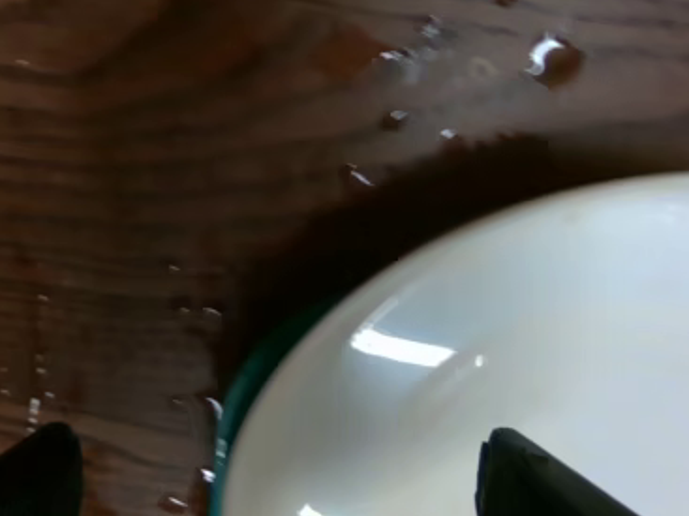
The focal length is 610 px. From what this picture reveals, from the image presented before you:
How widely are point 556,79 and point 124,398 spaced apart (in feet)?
0.479

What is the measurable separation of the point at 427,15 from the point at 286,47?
3.4 centimetres

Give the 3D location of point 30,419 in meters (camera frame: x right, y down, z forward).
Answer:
(-0.096, 0.050, 0.179)

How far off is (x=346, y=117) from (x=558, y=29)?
0.053m

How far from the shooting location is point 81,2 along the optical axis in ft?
0.465

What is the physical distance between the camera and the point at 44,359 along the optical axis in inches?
6.78

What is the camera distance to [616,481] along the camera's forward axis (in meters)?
0.174

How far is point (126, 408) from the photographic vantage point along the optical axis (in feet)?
0.583

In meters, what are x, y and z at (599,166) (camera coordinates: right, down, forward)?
(0.063, -0.023, 0.157)

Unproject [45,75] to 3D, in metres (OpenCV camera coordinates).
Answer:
(-0.076, -0.046, 0.147)

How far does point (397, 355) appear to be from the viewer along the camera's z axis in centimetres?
15.4

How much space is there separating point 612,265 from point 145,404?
13.1cm

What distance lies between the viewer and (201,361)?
173 mm

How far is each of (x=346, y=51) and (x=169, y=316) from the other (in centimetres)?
8.6

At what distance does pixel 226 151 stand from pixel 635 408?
0.125 m

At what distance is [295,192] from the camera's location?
0.158 meters

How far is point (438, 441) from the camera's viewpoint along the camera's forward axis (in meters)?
0.166

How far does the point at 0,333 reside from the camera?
0.169m
